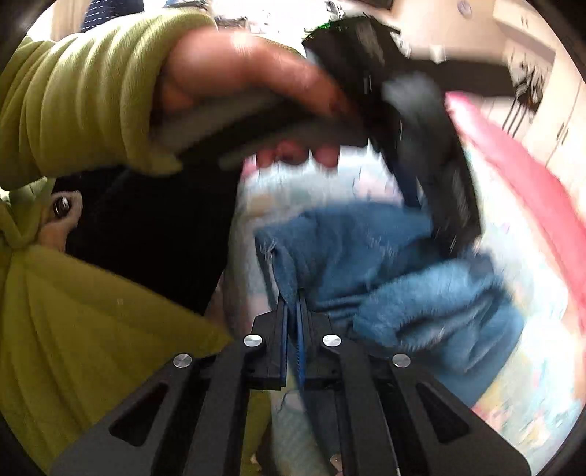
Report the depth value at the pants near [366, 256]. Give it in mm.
About 144mm
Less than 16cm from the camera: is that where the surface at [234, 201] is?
No
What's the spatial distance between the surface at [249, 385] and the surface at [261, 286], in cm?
About 9.5cm
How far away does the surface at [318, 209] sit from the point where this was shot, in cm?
About 16.5cm
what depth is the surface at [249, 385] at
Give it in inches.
About 2.5in
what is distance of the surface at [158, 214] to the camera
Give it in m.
About 0.184m
